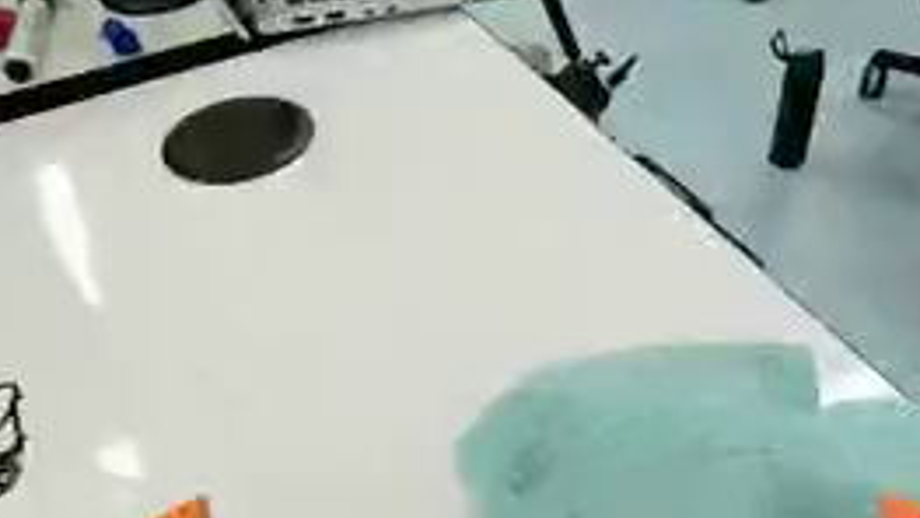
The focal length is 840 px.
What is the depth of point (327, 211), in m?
0.457
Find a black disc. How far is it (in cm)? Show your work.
Pixel: (243, 138)
Opposite edges: (162, 155), (313, 125)
Span in pixels = sqrt((313 - 162)**2 + (155 - 125)**2) = 154 px
True span ~ 8.9 cm
Depth = focal length * true span / span in pixels = 840 * 8.9 / 154 = 48.5 cm
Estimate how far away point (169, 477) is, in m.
0.342
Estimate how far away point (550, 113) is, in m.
0.517
